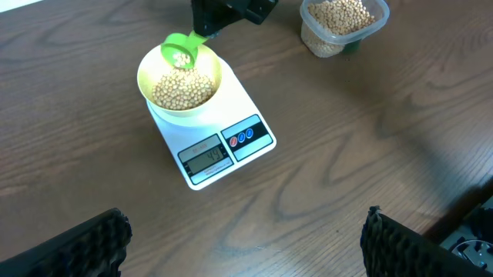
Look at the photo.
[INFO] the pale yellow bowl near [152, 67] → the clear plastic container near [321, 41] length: 11.4 inches
